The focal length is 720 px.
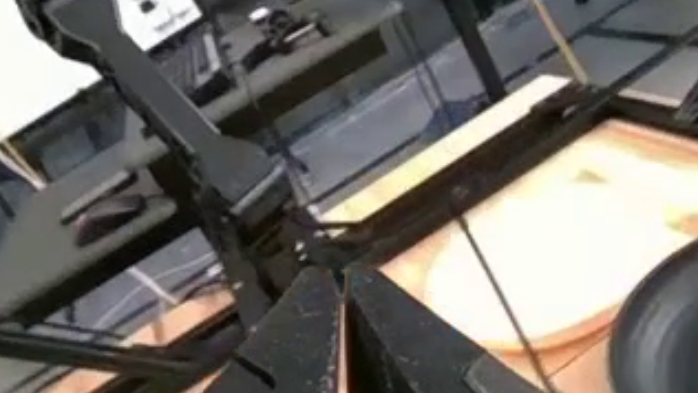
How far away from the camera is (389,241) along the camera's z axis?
73.3 centimetres

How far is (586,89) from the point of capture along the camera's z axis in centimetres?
80.9

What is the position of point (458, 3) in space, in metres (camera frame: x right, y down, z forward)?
(0.428, -0.774, 2.911)

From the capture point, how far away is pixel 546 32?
3680 mm

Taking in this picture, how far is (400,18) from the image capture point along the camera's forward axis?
105.6 centimetres

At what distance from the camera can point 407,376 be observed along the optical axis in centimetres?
7.2

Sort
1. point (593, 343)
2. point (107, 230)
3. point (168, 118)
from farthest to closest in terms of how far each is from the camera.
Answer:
point (107, 230) → point (168, 118) → point (593, 343)

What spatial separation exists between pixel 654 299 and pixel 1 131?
10.510 ft

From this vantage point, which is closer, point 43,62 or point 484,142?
point 484,142

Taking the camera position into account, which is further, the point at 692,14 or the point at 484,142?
the point at 692,14

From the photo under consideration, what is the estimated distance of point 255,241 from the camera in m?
0.687

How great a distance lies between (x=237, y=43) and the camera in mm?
1268

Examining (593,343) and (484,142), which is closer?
(593,343)

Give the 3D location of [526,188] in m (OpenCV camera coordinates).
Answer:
(0.172, -0.008, 0.732)

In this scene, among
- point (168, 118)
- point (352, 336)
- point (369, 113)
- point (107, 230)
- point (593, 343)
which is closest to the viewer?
point (352, 336)

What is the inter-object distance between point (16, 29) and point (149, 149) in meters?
2.361

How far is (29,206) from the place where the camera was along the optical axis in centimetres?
144.0

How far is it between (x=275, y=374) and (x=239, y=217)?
1.933 feet

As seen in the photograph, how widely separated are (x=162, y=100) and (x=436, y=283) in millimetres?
305

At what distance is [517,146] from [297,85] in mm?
376

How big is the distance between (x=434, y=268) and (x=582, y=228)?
13.2cm

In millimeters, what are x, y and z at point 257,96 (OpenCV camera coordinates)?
(-135, -146, 1032)

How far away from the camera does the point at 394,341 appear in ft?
0.263
